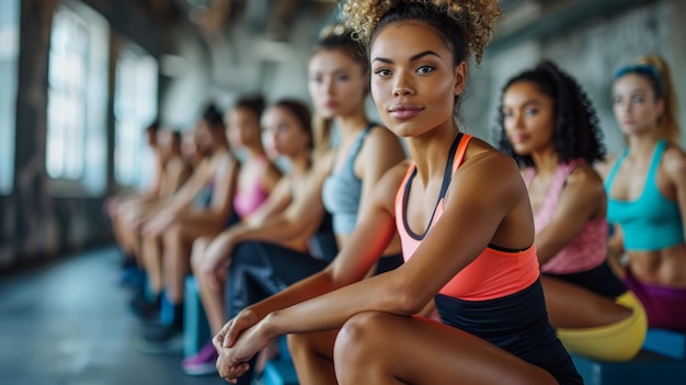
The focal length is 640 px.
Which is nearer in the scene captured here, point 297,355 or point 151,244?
point 297,355

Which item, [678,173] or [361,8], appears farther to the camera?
[678,173]

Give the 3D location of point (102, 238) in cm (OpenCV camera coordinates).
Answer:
(-322, 62, 859)

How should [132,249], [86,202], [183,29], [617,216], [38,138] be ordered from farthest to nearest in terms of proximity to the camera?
[183,29] > [86,202] > [38,138] > [132,249] > [617,216]

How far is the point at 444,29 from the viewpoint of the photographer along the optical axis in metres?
1.18

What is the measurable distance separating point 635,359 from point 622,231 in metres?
0.63

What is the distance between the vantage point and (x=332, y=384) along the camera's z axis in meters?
1.30

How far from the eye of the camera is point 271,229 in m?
2.30

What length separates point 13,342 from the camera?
3000mm

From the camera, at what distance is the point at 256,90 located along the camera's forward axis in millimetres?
10555

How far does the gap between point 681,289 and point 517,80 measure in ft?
2.77

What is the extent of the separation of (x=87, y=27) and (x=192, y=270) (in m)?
5.89

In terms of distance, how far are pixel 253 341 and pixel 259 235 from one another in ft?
3.66

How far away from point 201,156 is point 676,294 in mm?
3229

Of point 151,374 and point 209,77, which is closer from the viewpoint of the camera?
point 151,374

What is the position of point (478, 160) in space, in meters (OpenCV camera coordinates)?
(0.23, -0.05, 1.09)

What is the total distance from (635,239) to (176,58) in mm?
9677

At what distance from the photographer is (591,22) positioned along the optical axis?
471 centimetres

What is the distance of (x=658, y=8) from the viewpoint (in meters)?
3.90

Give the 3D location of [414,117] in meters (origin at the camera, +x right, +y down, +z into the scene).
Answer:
(0.13, -0.14, 1.17)

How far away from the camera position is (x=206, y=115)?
3898mm

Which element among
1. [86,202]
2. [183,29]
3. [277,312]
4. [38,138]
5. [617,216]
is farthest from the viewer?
[183,29]

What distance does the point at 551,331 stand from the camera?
45.4 inches
